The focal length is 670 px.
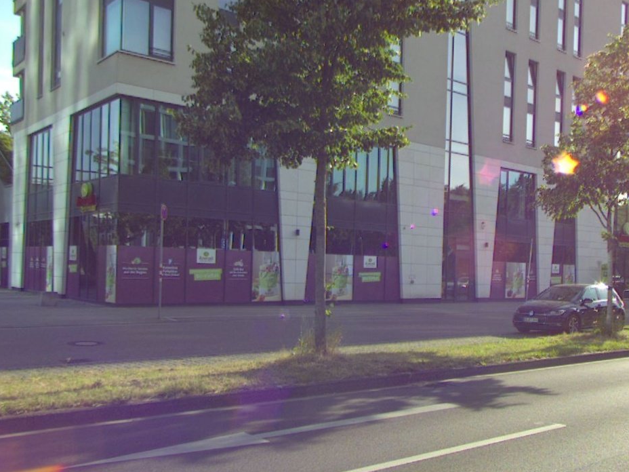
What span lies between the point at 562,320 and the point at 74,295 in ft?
57.0

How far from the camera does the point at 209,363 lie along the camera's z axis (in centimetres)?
1053

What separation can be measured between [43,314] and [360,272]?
45.5 feet

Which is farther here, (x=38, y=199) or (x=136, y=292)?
(x=38, y=199)

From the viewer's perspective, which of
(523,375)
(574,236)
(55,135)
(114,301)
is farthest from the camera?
(574,236)

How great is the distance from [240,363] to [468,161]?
26480 mm

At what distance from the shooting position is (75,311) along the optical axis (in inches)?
795

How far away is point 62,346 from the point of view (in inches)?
537

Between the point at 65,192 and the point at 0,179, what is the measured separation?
9.77 metres

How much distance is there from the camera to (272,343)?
15.2m

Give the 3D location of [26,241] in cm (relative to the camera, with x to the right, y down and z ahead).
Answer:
(-1295, 23, 3050)

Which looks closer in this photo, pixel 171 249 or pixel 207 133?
pixel 207 133

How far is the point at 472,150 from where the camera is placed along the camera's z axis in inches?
1325

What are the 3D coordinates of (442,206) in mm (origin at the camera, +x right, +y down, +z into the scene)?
(6115, -1333, 32127)

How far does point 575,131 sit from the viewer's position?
1776 cm

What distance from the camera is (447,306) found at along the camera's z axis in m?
29.0

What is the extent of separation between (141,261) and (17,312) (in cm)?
457

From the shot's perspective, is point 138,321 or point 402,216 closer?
point 138,321

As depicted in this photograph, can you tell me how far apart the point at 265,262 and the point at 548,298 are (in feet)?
35.8

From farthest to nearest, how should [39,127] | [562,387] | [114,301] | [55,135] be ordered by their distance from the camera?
1. [39,127]
2. [55,135]
3. [114,301]
4. [562,387]

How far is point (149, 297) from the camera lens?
23.0m

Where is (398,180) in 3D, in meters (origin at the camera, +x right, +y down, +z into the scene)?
(3.78, -2.38, 30.43)

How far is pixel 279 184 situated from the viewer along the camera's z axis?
26.3m
